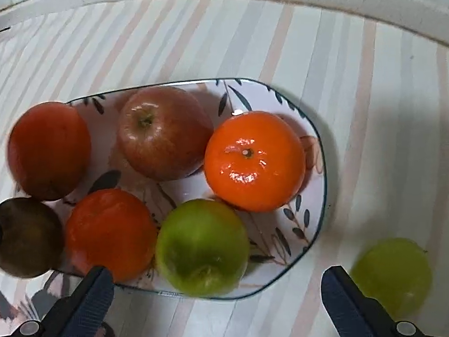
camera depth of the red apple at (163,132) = 16.1 centimetres
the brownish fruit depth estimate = 16.5 centimetres
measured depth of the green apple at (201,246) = 14.1 centimetres
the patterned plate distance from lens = 17.3 centimetres
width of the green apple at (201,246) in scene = 5.1 centimetres
